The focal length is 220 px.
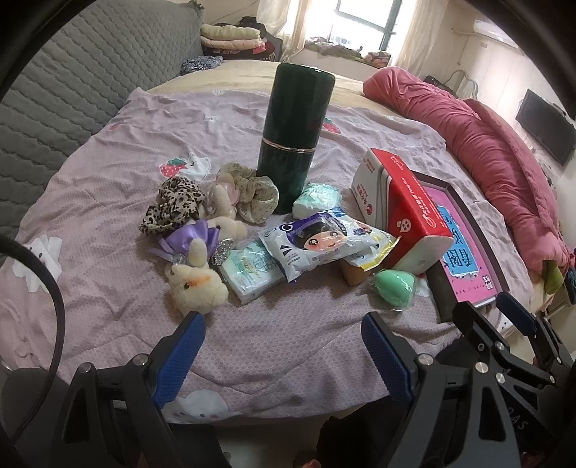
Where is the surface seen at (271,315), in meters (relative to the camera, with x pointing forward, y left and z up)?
(0.208, 0.013, -0.063)

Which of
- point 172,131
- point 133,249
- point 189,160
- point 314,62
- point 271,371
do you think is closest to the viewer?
point 271,371

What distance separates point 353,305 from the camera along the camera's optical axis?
0.750 feet

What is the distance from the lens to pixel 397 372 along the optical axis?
0.069 m

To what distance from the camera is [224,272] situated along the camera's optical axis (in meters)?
0.209

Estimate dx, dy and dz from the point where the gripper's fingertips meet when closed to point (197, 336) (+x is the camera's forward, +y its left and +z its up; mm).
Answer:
(-25, 47, -11)

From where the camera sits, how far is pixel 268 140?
233 millimetres

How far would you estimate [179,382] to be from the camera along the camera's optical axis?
0.249ft

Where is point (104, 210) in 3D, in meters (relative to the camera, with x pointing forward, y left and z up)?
(0.237, 0.261, 0.059)

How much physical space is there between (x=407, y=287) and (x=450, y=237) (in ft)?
0.283

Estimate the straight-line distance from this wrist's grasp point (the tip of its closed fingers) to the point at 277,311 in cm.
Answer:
8.5

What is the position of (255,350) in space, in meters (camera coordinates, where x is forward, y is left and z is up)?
(0.187, 0.028, -0.092)

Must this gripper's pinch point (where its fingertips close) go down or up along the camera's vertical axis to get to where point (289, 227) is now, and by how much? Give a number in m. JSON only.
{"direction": "up", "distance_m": 0.060}

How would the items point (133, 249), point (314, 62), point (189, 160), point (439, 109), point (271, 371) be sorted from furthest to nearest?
point (314, 62) > point (439, 109) > point (189, 160) > point (133, 249) > point (271, 371)

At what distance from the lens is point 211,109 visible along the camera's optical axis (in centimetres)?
47.0

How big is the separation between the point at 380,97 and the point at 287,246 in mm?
1187

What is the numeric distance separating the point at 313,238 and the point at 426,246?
136 mm

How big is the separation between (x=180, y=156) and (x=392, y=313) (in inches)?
16.28

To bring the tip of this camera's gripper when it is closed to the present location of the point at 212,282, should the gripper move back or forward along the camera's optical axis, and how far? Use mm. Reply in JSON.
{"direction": "forward", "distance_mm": 47}

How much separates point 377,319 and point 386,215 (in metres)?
0.197

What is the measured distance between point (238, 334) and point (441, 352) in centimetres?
27.8

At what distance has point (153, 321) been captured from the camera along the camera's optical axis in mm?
180

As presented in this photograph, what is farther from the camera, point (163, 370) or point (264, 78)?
point (264, 78)

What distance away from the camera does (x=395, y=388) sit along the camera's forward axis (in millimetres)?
69

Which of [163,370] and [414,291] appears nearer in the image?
[163,370]

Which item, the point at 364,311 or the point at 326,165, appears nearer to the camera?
the point at 364,311

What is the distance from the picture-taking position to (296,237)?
0.719 ft
